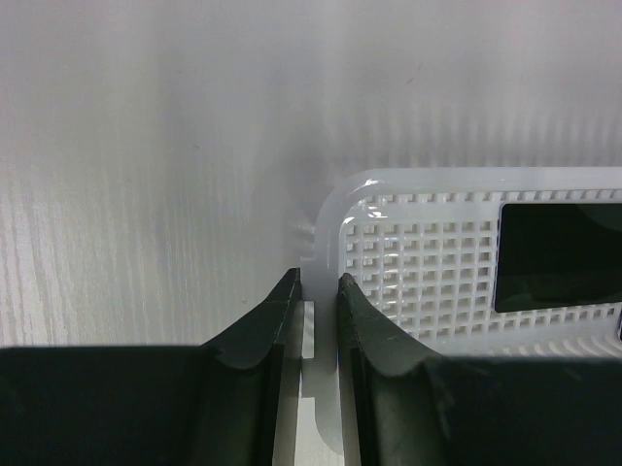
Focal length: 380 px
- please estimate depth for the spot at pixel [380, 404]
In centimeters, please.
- 4.8 centimeters
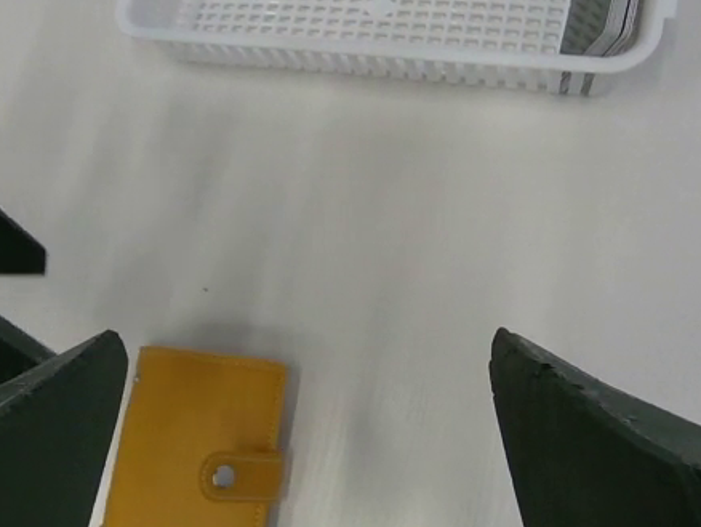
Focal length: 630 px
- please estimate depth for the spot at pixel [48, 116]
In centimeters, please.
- 37.6 centimeters
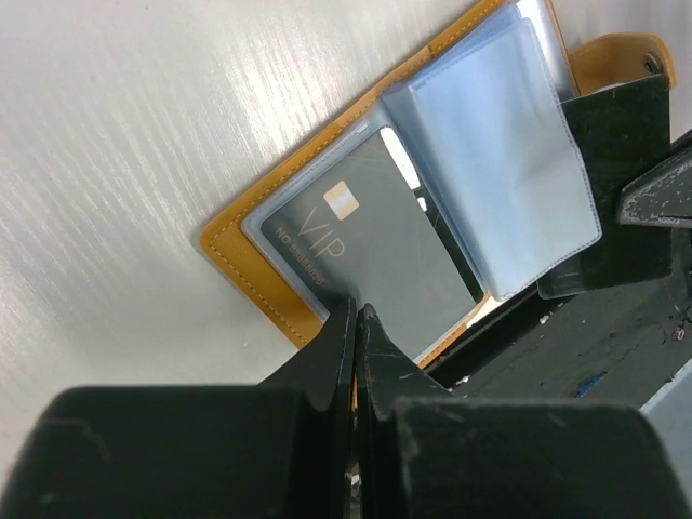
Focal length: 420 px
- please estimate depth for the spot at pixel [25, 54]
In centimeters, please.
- 10.1 centimeters
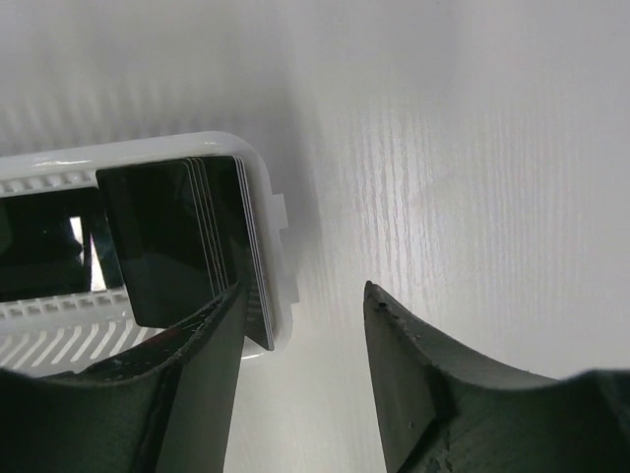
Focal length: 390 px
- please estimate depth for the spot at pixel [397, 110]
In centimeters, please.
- 18.9 centimeters
